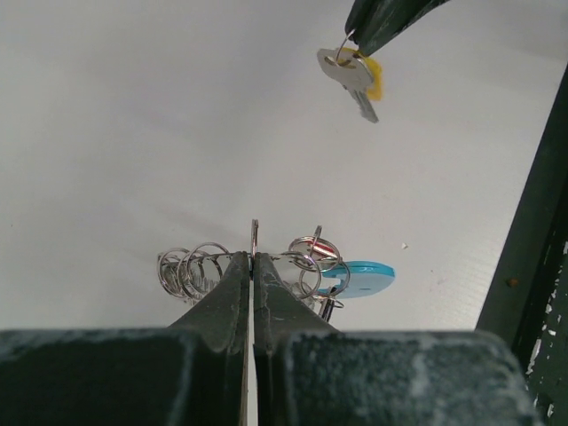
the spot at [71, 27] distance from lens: 16.9 in.
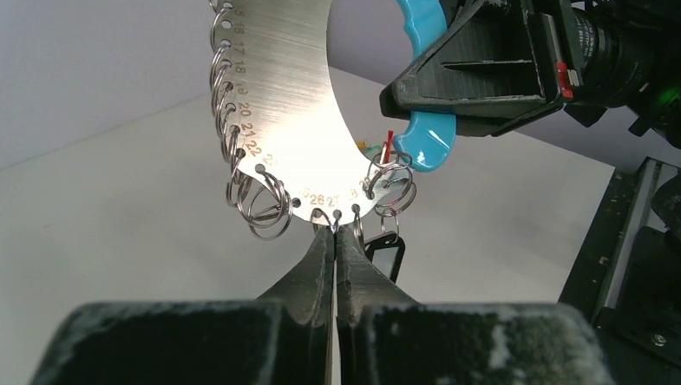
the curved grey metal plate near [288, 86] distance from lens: 6.3 in.
